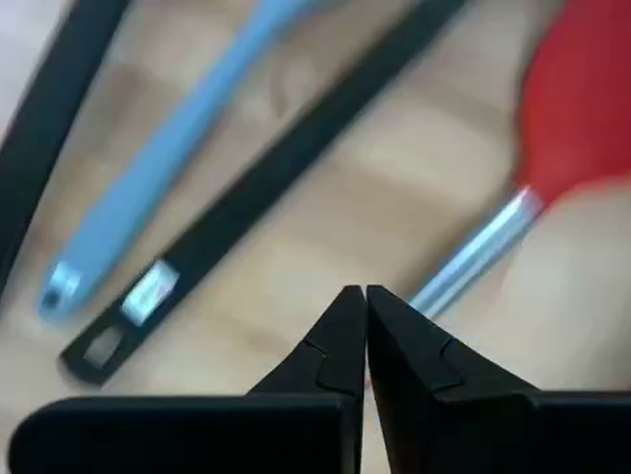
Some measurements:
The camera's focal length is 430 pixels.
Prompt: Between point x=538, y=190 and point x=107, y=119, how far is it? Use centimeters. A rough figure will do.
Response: 19

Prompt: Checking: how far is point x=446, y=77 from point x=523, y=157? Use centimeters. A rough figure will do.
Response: 5

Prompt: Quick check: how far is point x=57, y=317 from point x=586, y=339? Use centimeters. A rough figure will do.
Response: 25

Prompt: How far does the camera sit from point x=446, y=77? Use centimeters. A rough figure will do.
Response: 18

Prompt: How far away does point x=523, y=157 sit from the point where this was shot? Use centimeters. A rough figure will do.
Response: 18

